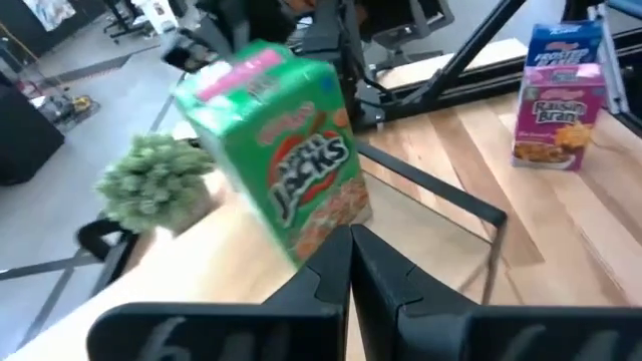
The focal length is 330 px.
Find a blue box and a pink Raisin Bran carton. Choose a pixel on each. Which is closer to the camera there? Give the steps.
Blue box: pixel (565, 43), depth ≈ 40.6 cm
Pink Raisin Bran carton: pixel (563, 91), depth ≈ 34.4 cm
Compare the depths: 34.4 < 40.6
Closer: pink Raisin Bran carton
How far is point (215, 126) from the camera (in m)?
0.16
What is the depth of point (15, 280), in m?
1.90
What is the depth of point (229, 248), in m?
0.26
